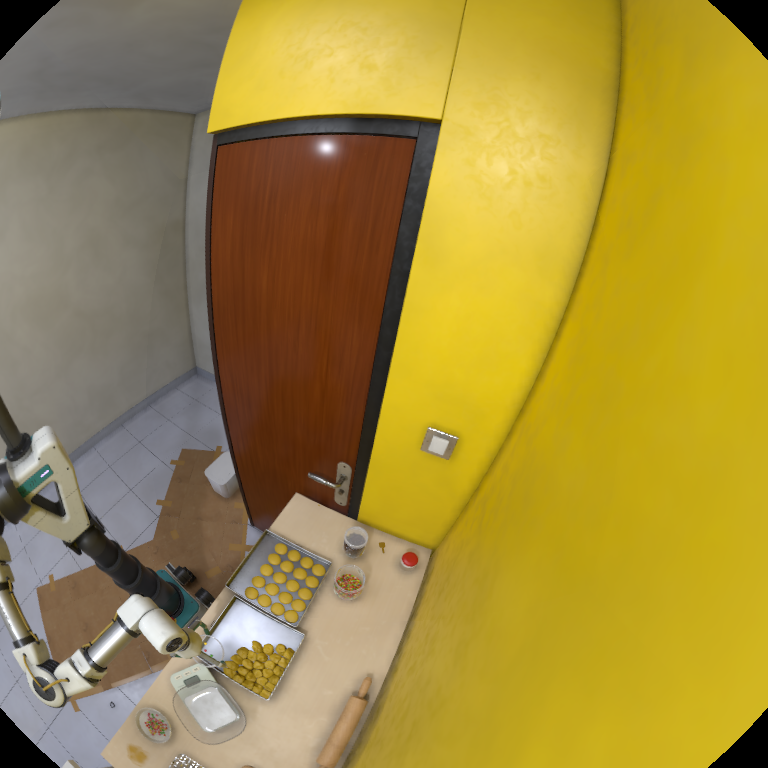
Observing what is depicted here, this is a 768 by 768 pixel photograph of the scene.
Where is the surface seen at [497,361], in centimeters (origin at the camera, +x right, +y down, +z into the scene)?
(25.1, -5.0, 63.7)

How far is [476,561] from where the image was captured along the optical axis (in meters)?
0.531

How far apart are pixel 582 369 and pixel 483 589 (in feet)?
1.301

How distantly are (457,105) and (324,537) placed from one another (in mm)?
1346

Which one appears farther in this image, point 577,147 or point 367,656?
point 367,656

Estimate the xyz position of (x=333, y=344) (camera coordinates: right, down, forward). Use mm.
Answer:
(-137, -107, 807)

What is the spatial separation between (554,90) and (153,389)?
3.340 metres

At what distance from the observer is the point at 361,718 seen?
489mm

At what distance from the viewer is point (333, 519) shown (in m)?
1.111

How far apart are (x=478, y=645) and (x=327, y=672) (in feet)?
2.154

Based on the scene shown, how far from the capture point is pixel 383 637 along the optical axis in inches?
29.21

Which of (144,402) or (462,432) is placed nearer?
(462,432)

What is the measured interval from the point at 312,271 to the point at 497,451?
671mm

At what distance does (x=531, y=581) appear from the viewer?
286mm

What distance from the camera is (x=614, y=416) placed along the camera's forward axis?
25.9 cm

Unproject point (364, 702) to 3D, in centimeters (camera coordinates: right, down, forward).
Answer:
(-5.5, 90.2, 51.3)

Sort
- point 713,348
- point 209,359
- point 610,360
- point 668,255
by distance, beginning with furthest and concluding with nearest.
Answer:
point 209,359
point 610,360
point 668,255
point 713,348

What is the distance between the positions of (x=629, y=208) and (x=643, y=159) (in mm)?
84

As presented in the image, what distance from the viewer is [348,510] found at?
1180 mm

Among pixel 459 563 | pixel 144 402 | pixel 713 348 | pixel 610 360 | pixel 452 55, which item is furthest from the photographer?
pixel 144 402

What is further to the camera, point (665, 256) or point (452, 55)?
point (452, 55)

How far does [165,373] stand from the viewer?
2458mm

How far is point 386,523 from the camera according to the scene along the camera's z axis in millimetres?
1071
